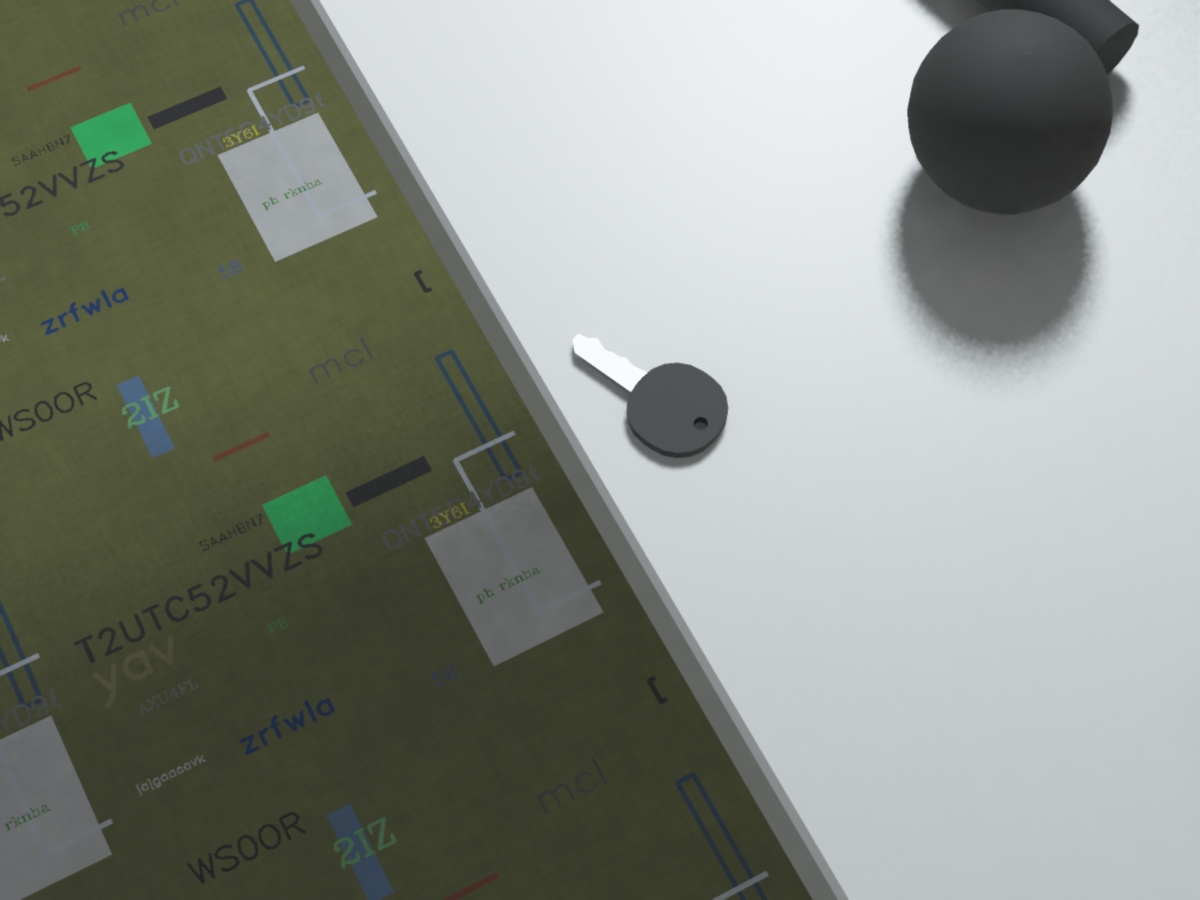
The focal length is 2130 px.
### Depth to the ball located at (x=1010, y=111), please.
57.1 cm.

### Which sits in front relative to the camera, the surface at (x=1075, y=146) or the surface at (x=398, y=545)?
The surface at (x=1075, y=146).

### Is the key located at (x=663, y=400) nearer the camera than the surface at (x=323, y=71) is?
Yes.

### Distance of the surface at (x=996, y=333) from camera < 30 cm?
No.

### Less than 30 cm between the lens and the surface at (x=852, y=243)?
No.

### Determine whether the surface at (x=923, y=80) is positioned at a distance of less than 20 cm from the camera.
No.

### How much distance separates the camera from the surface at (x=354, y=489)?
152.6 cm.

